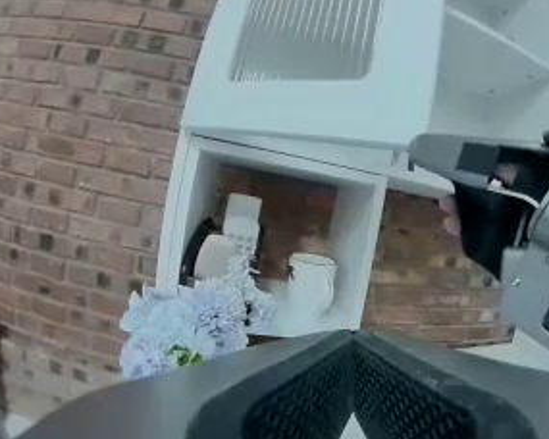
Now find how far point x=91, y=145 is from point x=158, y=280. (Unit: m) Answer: 0.464 metres
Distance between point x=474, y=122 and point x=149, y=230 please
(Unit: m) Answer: 0.872 metres
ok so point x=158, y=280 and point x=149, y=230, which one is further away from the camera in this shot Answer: point x=149, y=230
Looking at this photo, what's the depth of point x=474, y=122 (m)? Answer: 0.625 metres
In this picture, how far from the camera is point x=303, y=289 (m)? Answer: 0.437 metres
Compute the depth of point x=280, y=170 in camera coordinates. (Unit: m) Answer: 0.494 metres
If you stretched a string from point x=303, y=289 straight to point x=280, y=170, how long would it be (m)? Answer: 0.202 metres
